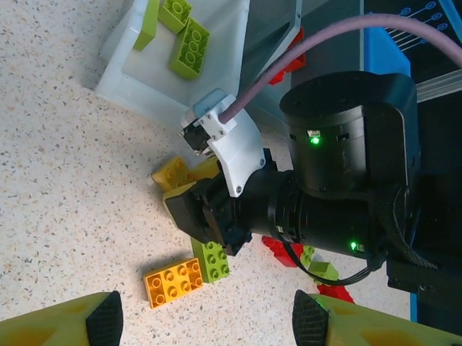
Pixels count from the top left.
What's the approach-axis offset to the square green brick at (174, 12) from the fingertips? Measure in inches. The square green brick at (174, 12): 13.1 in.
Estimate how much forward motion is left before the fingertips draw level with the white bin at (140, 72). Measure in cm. Something like 29.1 cm.
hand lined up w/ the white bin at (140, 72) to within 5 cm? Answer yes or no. No
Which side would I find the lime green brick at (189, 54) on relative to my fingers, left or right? Left.
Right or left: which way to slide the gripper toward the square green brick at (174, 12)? Left, as far as I can tell.
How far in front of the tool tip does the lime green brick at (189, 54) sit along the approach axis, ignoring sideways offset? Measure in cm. I'd say 32.2 cm.
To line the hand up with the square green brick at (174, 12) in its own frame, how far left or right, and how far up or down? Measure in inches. It's 1.6 in to the left and 3.7 in up.
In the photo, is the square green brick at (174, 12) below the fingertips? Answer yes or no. No.
